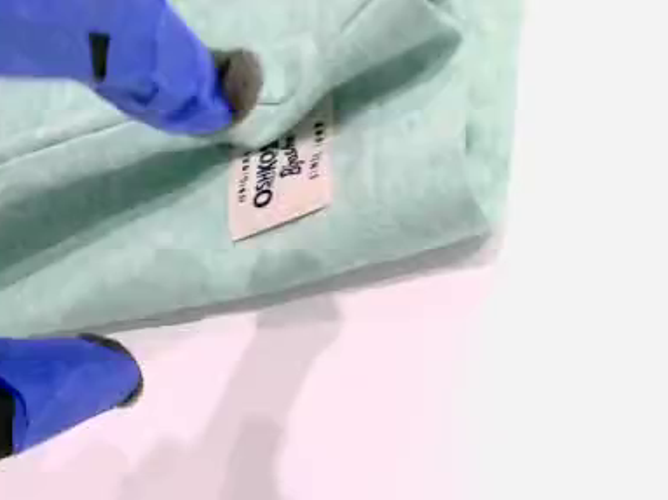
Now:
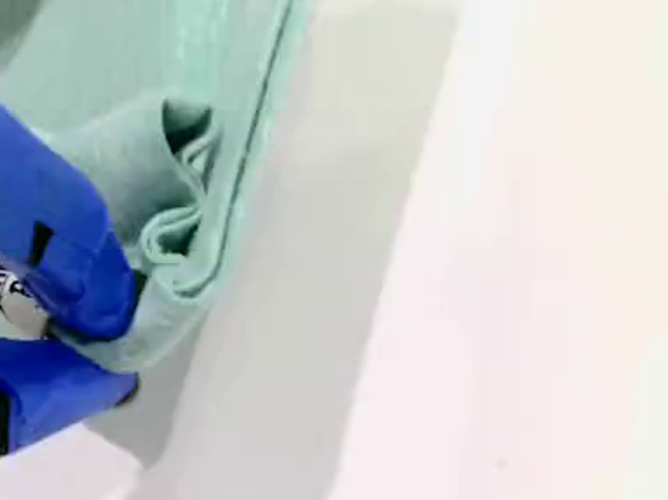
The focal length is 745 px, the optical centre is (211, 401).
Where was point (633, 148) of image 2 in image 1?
out of view
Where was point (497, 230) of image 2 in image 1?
out of view
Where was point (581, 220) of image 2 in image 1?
out of view
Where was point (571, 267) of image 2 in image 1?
out of view
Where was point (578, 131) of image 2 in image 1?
out of view
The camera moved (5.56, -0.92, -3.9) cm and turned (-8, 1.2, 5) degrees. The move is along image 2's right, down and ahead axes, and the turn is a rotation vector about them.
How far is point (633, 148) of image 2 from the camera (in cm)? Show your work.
In image 1: out of view, so can't triangulate
Depth by eye ≈ 13.0 cm
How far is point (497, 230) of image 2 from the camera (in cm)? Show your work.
In image 1: out of view, so can't triangulate
Depth by eye ≈ 13.9 cm
